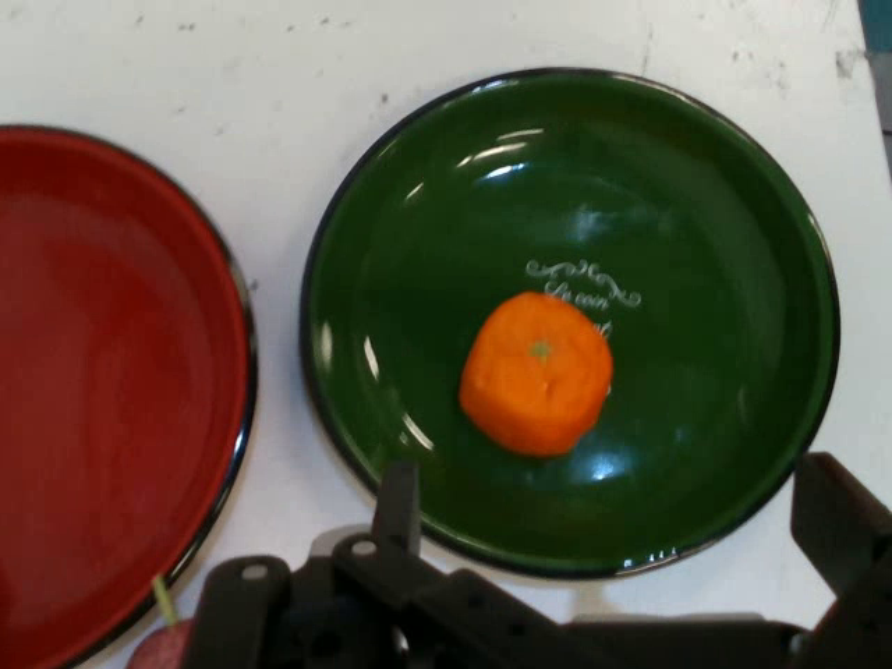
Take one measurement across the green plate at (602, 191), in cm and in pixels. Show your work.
Real span ≈ 22.5 cm
Edge pixels: (363, 158), (781, 484)
Apparent span = √((781 - 363)² + (484 - 158)²) = 530 px
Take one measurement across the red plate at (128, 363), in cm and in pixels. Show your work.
Real span ≈ 20.1 cm
Edge pixels: (128, 154), (128, 625)
Apparent span = 625 - 154 = 471 px
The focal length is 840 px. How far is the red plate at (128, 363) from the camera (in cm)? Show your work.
Depth = focal length × real span / apparent span = 840 × 20.1 / 471 = 35.8 cm
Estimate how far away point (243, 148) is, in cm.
42.0
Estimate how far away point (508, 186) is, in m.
0.405
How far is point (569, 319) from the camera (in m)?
0.338
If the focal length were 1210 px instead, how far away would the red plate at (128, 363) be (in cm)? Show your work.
Depth = focal length × real span / apparent span = 1210 × 20.1 / 471 = 51.6 cm
